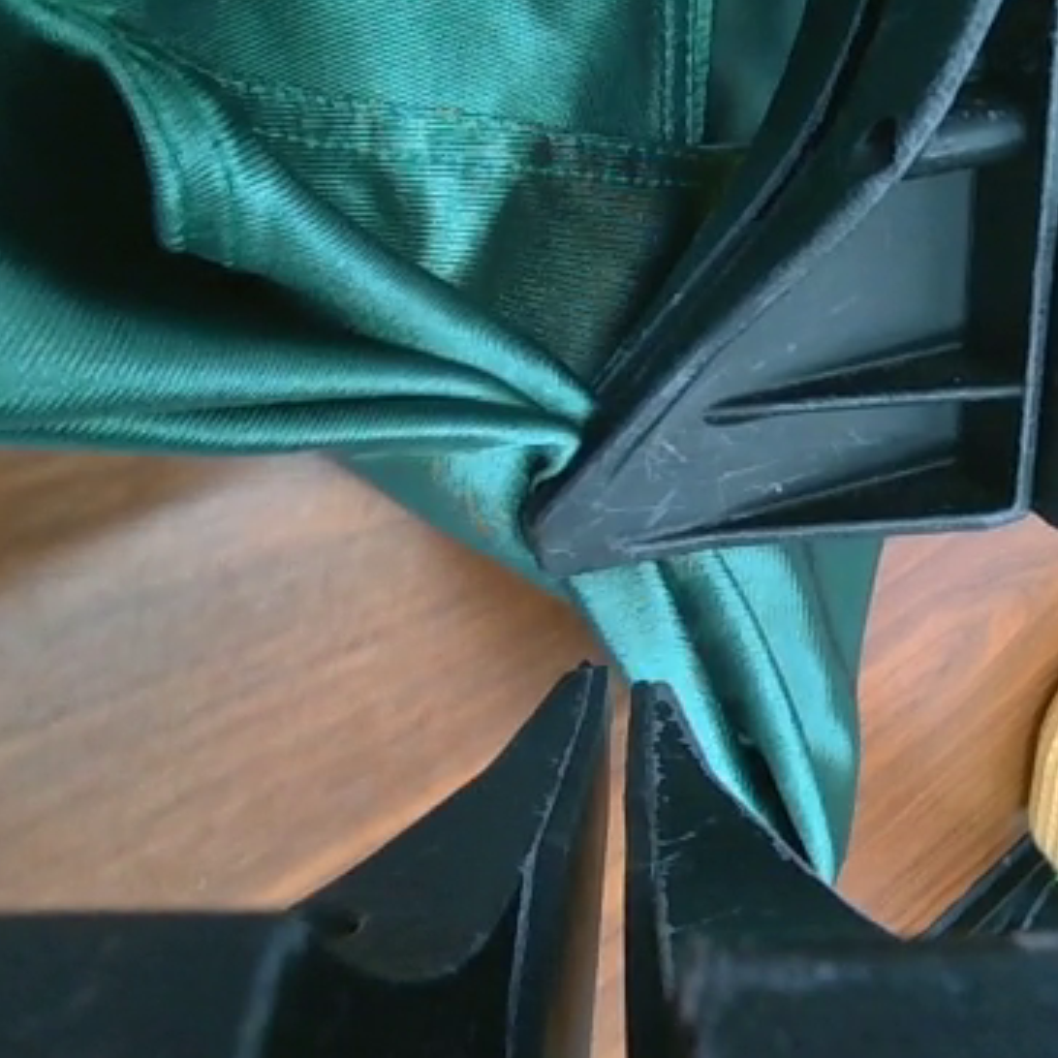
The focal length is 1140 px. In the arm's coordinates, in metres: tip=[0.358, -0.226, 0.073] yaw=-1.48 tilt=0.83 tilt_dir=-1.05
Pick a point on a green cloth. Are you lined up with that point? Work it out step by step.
Green cloth: pixel (265, 126)
Spot straight below the gripper: (363, 525)
Gap right in the picture: about -0.008 m
Gap up in the picture: about 0.065 m
Picture right, in the arm's axes = (cos(yaw), sin(yaw)) = (cos(-1.48), sin(-1.48)) = (0.091, -0.996)
Picture up, in the arm's axes = (-sin(yaw), cos(yaw)) = (0.996, 0.091)
Move = gap right * picture right + gap up * picture up = -0.008 * (0.091, -0.996) + 0.065 * (0.996, 0.091) = (0.064, 0.014) m
Target = tip + move = (0.358, -0.226) + (0.064, 0.014) = (0.422, -0.212) m
Length of the move = sqrt(0.064^2 + 0.014^2) = 0.066 m
Lined up (within 0.02 m)? 0.066 >= 0.02, so no
